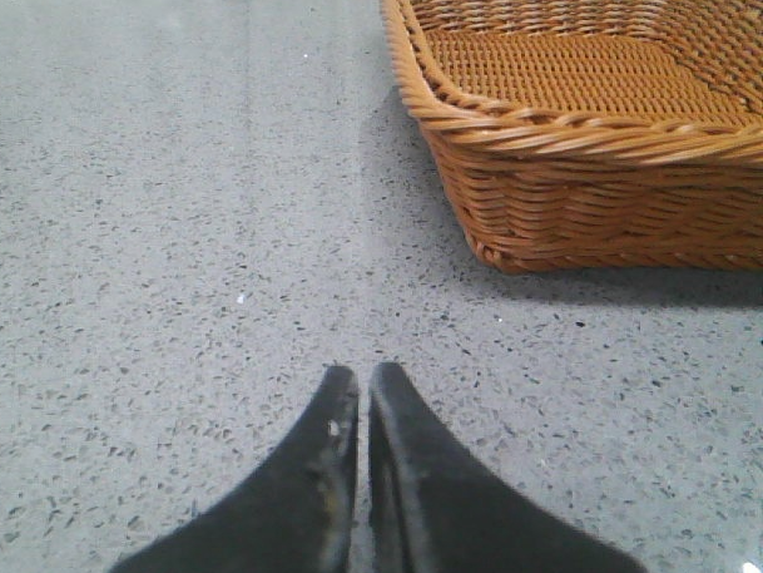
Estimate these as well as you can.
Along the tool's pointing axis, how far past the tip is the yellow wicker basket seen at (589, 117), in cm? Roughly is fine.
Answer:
7 cm ahead.
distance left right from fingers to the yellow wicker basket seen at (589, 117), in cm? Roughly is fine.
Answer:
6 cm right.
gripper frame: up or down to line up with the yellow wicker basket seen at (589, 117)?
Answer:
Move the gripper up.
